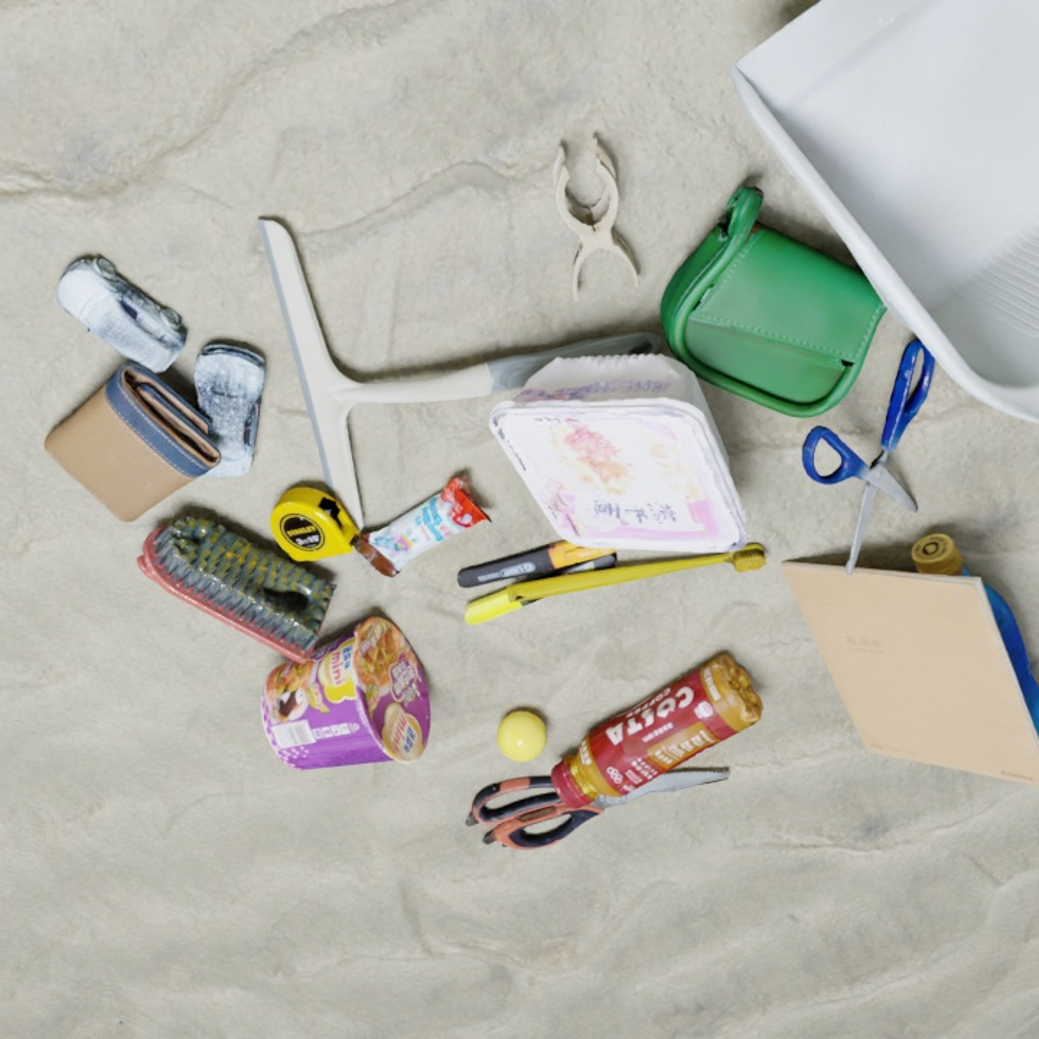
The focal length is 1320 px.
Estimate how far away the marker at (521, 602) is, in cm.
99.2
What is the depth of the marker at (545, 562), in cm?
97.8
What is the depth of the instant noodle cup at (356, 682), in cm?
101.3
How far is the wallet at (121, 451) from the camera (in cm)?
90.8
